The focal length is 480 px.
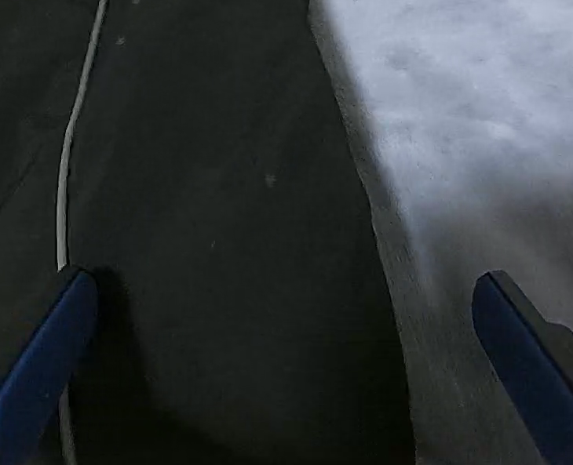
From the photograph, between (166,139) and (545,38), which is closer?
(166,139)

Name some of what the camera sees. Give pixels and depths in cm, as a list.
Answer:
- bedspread (565, 56): 14.8 cm

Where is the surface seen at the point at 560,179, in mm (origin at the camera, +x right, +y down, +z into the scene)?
(89, -14, 138)

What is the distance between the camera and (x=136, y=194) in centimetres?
11.6

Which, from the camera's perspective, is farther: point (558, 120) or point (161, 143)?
point (558, 120)

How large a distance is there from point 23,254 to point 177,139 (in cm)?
5.5

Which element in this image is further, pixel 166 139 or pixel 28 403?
pixel 166 139

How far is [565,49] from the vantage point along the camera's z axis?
14.9 centimetres

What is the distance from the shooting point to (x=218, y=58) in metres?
0.127

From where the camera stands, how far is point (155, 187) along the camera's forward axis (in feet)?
0.382

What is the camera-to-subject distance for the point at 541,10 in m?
0.157

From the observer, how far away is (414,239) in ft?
0.494

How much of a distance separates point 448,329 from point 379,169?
59 mm

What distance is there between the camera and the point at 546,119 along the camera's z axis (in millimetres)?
145

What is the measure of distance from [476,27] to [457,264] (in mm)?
94

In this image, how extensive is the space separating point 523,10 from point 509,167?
0.070 metres

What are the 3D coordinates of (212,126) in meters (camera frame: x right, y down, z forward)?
(-0.019, -0.027, 0.120)

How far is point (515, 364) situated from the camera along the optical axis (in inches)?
3.60
